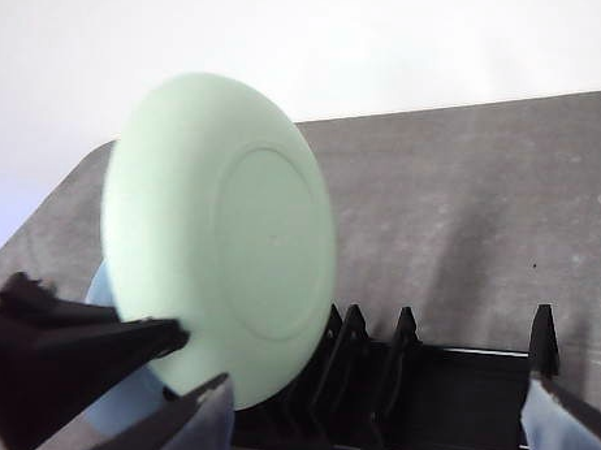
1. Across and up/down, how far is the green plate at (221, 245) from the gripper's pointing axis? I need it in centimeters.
9.1 centimetres left / 3.3 centimetres down.
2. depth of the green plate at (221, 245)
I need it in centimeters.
33.5 centimetres.
